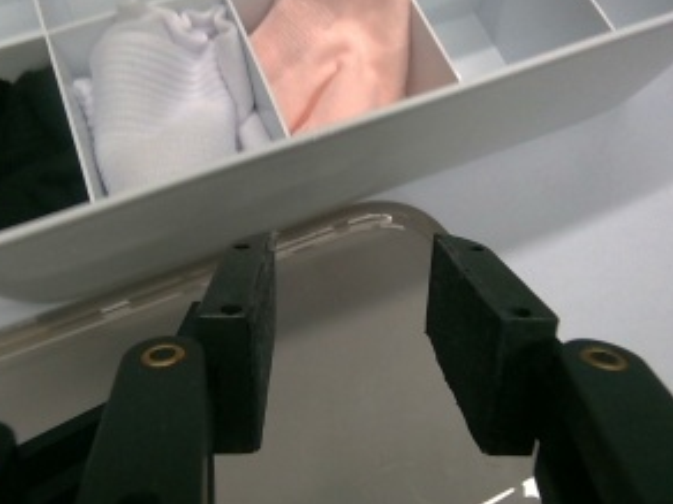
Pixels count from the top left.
Q: Tell me the distance from the camera to the spot at pixel column 323, row 461.
1. 18.0 cm 2. 26.0 cm
A: 1
Q: Work out how far the spot at pixel column 344, row 79 is from the spot at pixel column 323, row 461.
1. 1.6 cm 2. 13.8 cm 3. 3.3 cm 4. 6.7 cm
A: 2
Q: Please estimate how far the spot at pixel column 323, row 189 lies from the spot at pixel column 418, row 226.
1. 2.7 cm 2. 10.6 cm 3. 5.3 cm 4. 1.3 cm
A: 3
Q: If I drew a straight line from the spot at pixel column 86, row 166 to the spot at pixel column 577, row 159, how long would it be?
1. 20.1 cm 2. 41.5 cm
A: 1
